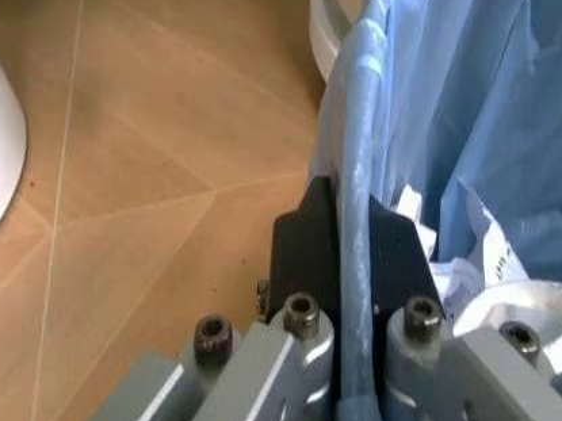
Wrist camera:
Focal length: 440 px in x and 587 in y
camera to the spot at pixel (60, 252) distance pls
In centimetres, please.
52.2

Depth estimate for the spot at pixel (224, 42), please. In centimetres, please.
67.7

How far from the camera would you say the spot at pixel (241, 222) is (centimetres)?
53.4

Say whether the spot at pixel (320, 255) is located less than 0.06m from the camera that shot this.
no

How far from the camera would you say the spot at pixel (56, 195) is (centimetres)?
55.8

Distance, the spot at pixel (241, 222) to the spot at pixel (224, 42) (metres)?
0.253

